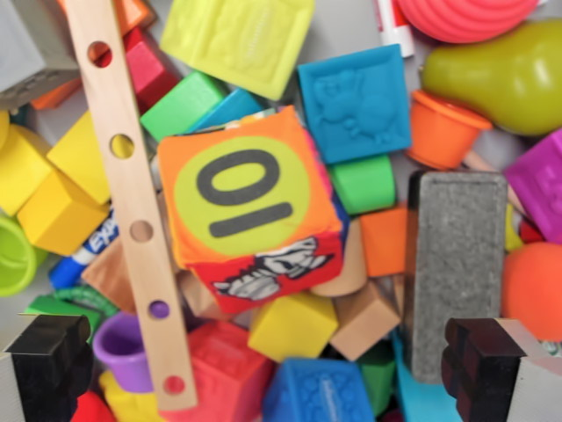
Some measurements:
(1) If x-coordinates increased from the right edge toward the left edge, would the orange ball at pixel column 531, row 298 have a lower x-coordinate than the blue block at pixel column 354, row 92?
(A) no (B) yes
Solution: (B)
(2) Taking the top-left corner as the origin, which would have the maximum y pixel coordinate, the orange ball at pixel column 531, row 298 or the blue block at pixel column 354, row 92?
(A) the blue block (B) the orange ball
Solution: (B)
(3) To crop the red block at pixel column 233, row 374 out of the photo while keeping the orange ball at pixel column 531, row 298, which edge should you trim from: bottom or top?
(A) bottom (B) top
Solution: (A)
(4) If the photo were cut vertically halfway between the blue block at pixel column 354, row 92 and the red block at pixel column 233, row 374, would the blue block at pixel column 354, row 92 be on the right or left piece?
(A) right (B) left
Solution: (A)
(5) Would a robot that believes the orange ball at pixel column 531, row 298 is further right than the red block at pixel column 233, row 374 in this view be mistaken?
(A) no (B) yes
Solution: (A)
